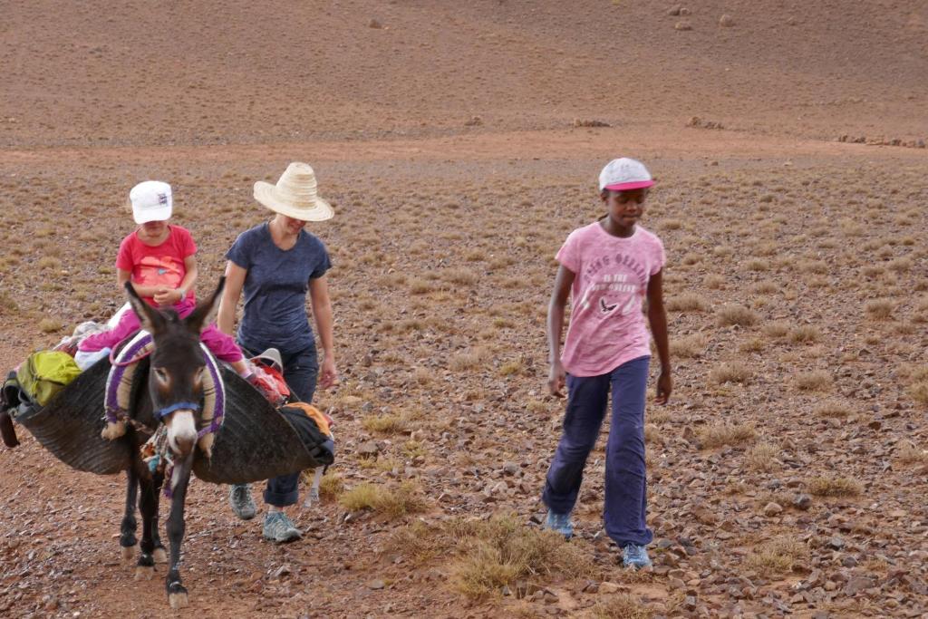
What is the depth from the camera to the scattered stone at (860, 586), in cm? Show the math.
Edges: (843, 591), (873, 578)
Actual size across the line of sight ≈ 17.0 cm
Size in pixels = √((873 − 843)² + (591 − 578)²) = 33 px
Focal length ≈ 1050 px
Depth = focal length × actual size ÷ size in pixels = 1050 × 17.0 ÷ 33 = 540.9 cm
